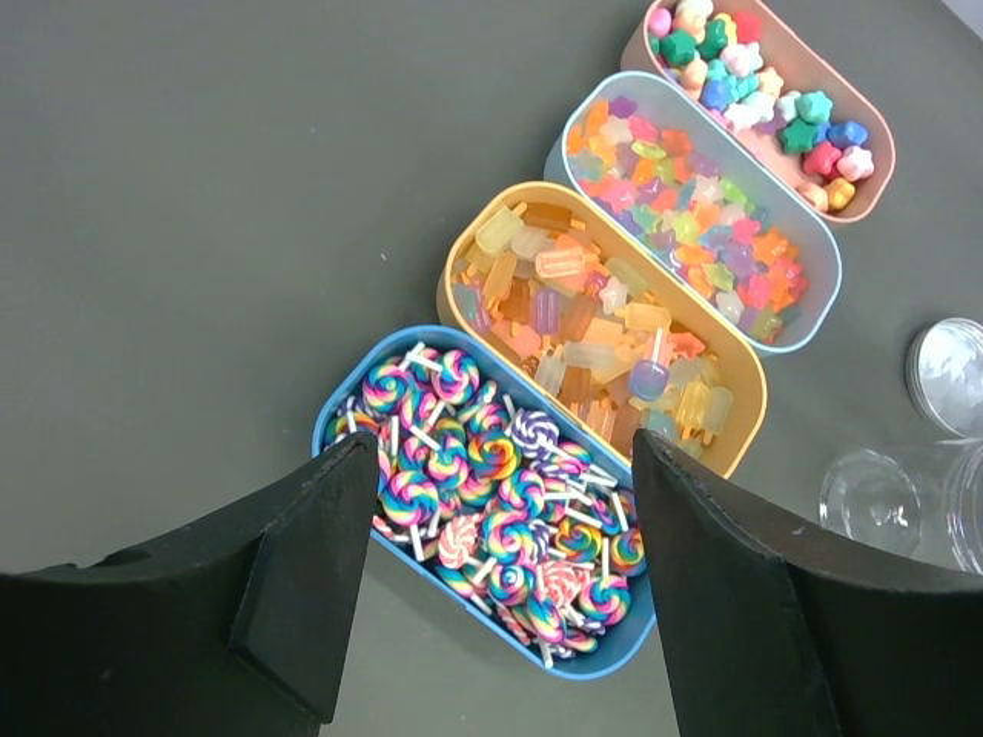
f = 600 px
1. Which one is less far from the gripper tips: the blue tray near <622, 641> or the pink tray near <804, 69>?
The blue tray is the closer one.
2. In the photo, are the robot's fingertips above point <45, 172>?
No.
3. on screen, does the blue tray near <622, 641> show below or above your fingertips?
In the photo, the blue tray near <622, 641> is below the fingertips.
